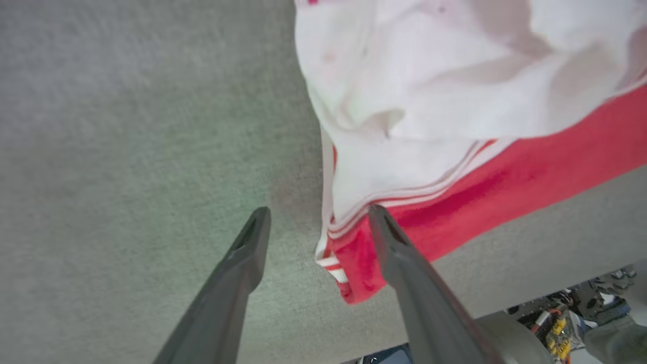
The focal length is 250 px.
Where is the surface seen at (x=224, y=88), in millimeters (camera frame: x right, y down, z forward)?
(-42, -38, 106)

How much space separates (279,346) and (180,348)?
13.6 cm

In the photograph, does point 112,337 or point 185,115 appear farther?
point 112,337

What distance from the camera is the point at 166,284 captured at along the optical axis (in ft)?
0.446

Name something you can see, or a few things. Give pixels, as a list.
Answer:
- garment (454, 100)

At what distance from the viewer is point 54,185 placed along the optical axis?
0.112 metres

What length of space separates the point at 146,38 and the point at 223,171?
0.203 ft

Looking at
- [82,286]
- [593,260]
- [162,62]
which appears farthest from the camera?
[593,260]

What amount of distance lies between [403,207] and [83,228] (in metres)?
0.159

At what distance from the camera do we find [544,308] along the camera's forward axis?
546mm

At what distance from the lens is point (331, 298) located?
153 millimetres

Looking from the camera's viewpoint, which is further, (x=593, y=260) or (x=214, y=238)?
(x=593, y=260)

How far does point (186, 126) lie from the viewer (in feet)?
0.363

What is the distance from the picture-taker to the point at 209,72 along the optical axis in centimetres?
10.3

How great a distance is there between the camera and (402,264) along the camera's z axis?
7.4 cm

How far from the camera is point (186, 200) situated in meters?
0.121

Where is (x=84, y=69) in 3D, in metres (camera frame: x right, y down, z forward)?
(-0.098, -0.044, 0.097)

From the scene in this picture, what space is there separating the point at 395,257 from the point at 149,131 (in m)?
0.114
